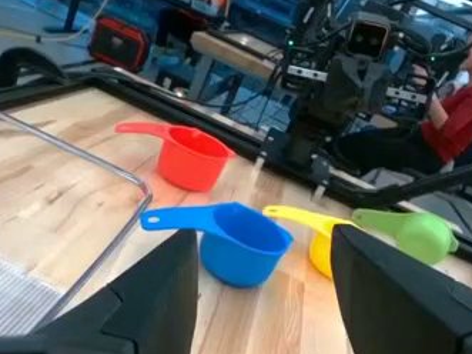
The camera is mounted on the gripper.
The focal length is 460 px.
I'm the arm. In my wrist camera, how far is the blue cup near x=240, y=254 above or below where I'm pointing (centimeters)? Answer: 15.7 cm down
does the gripper need to shift right to line up with the yellow measuring cup near x=320, y=223 Answer: Yes
my fingertips and the red cup near x=196, y=154, less than 20 cm apart? Answer: No
Ignoring left-right and up-down, how far ahead of the fingers along the gripper's axis is the yellow measuring cup near x=320, y=223 (centimeters)? Answer: 36.1 cm
